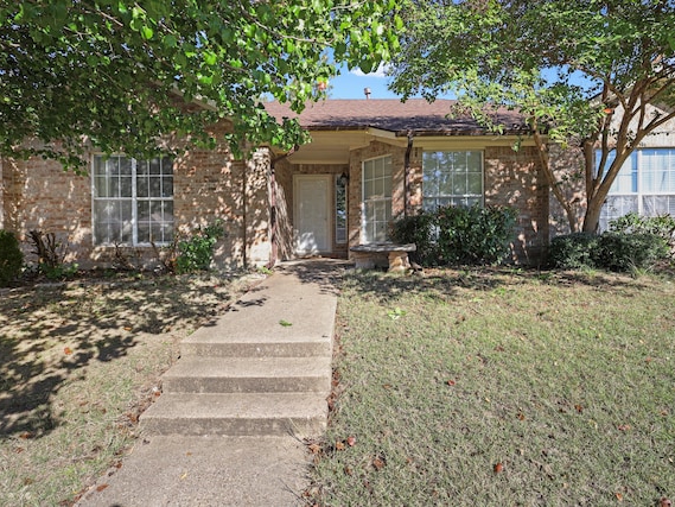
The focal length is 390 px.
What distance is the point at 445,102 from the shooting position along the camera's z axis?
12.4 metres

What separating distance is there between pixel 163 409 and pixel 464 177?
844cm

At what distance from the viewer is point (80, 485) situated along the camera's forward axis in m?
2.95

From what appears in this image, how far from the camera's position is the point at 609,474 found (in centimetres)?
271

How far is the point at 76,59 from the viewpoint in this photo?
437 centimetres

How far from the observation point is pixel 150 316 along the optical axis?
5.93m

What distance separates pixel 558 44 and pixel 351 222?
608cm

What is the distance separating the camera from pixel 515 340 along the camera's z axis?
464 centimetres

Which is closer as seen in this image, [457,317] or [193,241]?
[457,317]

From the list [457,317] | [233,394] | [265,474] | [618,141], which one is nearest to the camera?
[265,474]

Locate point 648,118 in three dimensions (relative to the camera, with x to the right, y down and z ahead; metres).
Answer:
(7.87, -3.42, 9.71)

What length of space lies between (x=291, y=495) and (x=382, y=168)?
8496 mm

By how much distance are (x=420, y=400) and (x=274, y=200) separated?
285 inches

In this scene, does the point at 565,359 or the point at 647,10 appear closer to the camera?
the point at 565,359

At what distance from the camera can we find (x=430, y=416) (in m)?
3.38

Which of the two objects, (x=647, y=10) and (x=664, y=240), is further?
(x=664, y=240)

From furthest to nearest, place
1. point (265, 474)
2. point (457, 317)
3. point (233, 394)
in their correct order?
point (457, 317) → point (233, 394) → point (265, 474)

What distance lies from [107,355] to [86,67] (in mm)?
3285

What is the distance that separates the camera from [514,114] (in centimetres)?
1076

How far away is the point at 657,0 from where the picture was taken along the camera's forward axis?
237 inches

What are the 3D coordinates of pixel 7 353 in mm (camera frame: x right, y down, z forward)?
(-3976, 1203, 4896)

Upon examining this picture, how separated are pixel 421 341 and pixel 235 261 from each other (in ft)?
18.8

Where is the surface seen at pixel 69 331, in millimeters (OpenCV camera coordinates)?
(-3631, 1062, 5474)
